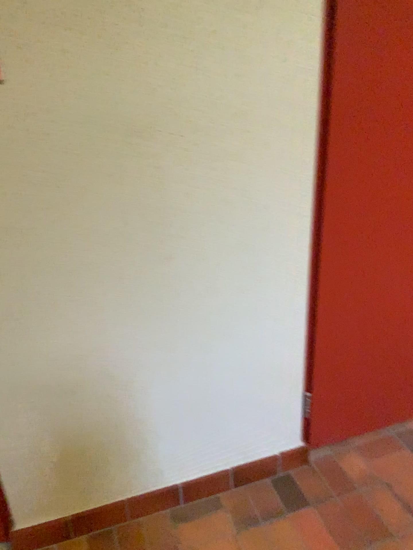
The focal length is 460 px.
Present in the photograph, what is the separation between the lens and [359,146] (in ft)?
4.65

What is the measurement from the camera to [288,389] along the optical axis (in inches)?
66.2

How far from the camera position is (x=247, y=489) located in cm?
176

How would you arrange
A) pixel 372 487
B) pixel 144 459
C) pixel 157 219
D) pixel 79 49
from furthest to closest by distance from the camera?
1. pixel 372 487
2. pixel 144 459
3. pixel 157 219
4. pixel 79 49

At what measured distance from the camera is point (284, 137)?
1304 mm

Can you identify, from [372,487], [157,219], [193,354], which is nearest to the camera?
[157,219]

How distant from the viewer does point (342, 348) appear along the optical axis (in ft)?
5.65

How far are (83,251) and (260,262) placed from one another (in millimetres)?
540

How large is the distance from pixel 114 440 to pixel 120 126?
3.34ft

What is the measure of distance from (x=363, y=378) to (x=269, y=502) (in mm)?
600

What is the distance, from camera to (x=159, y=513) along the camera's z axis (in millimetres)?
1677

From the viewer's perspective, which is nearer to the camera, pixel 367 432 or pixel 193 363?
pixel 193 363

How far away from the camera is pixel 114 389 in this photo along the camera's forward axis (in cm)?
146

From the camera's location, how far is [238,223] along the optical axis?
1372 mm

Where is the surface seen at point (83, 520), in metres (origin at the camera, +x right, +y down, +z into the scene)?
(-0.43, 0.89, 1.62)

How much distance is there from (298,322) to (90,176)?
0.85 m

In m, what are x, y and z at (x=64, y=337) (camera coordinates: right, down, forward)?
(-0.42, 0.20, 1.35)

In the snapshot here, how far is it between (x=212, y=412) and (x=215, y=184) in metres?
0.81

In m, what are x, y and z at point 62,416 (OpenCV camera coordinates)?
(-0.45, 0.47, 1.45)

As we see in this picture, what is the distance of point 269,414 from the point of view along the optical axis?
1.70m

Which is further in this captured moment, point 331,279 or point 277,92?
point 331,279

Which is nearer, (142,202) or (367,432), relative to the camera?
(142,202)

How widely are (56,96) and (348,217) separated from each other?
3.13ft
